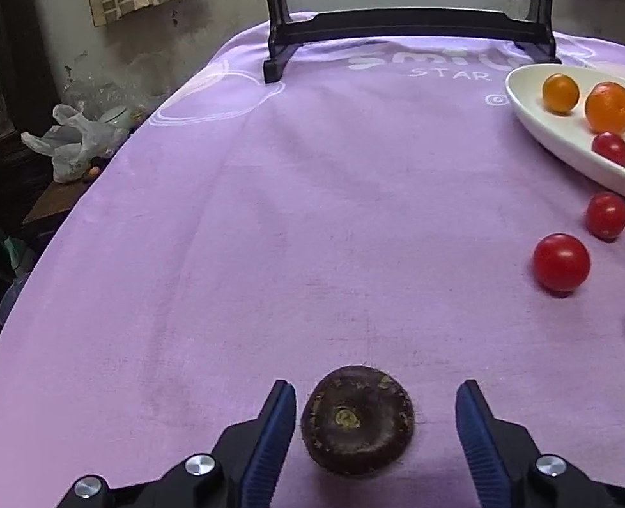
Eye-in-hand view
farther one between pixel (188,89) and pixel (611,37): pixel (611,37)
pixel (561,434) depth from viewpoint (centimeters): 12.4
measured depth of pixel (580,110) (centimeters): 29.7
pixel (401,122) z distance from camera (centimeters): 30.8
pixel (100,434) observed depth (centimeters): 15.9
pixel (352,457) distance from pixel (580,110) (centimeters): 36.6
